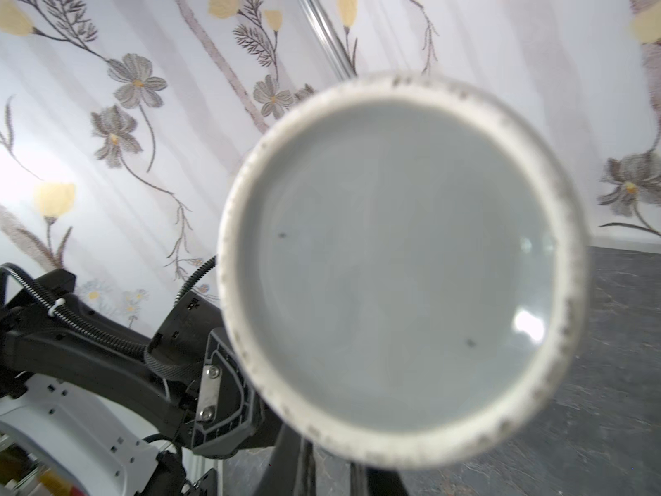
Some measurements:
[request] Let me know the depth of the spot at (367, 415). Measure in m.
[reply] 0.06
[request] Can you tell if the spot at (626, 222) is closer to the camera than the spot at (644, 45)?
[reply] no
[request] I'd like the distance from the camera to the spot at (347, 447). Measure in m.
[reply] 0.06
[request] distance from camera to the spot at (655, 326)? Measure in m.
[reply] 0.32
[request] depth of the spot at (3, 115) relative to the spot at (524, 47), how much more
Measure in m.
[reply] 0.13
[request] How far from the spot at (644, 45) is the spot at (3, 115)? Measure in m.
[reply] 1.03
